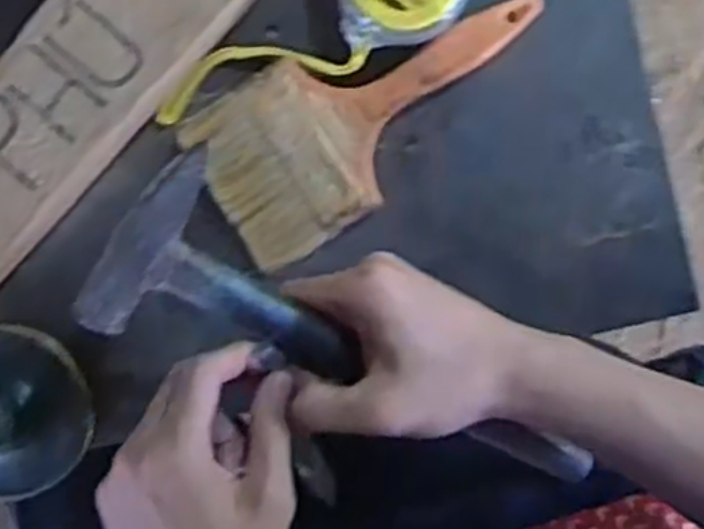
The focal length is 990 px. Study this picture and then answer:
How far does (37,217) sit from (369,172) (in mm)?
172

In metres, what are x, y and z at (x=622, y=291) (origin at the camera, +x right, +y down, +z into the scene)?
(0.141, 0.014, 0.513)

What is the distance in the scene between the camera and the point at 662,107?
1.23 metres

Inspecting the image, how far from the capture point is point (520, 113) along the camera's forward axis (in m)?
0.51

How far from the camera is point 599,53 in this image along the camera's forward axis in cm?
50.3

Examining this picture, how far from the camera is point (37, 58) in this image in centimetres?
48.8

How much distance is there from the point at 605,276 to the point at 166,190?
0.768 ft

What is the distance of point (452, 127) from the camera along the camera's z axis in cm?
51.0

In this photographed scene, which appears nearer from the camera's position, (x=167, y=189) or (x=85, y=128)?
(x=167, y=189)

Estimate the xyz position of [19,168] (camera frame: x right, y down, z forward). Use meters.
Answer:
(-0.168, -0.048, 0.496)

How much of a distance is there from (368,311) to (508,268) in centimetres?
10.4

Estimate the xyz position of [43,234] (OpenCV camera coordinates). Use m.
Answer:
(-0.162, -0.016, 0.516)

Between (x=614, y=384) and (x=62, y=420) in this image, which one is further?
(x=62, y=420)

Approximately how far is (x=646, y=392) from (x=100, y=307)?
0.25 metres

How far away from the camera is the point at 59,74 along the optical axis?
1.598 ft

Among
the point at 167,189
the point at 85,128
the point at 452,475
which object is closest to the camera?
the point at 167,189

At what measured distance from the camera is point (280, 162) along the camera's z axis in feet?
1.65

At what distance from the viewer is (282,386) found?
460 mm

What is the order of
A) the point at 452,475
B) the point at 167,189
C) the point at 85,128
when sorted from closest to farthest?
the point at 167,189
the point at 85,128
the point at 452,475

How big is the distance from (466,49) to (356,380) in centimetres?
17.9

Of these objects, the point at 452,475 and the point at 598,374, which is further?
the point at 452,475

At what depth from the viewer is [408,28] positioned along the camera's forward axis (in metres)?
0.49

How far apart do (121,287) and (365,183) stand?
13.9 centimetres
